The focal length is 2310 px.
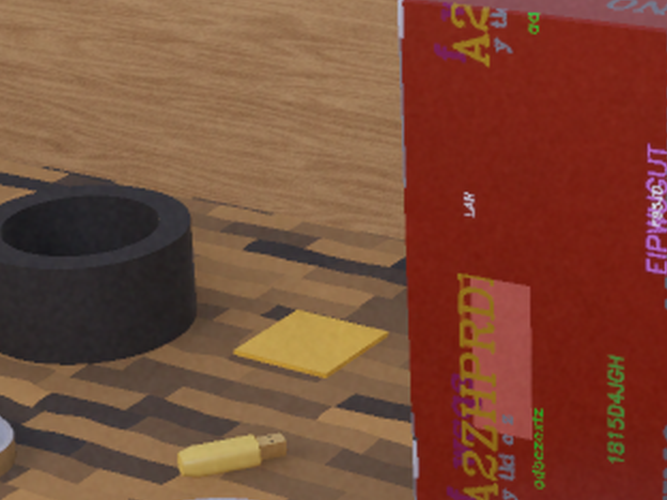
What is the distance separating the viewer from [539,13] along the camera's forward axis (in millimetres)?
592

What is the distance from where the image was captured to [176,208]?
3.626 ft

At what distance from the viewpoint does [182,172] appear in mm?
1596

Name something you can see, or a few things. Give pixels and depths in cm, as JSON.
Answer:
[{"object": "tile", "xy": [311, 342], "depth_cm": 106.7}, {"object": "plug", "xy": [229, 454], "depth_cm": 95.4}]

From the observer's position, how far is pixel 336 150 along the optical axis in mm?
1516

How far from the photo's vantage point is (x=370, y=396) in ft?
3.343

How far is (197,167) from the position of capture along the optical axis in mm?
1587

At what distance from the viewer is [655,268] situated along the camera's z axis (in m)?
0.601
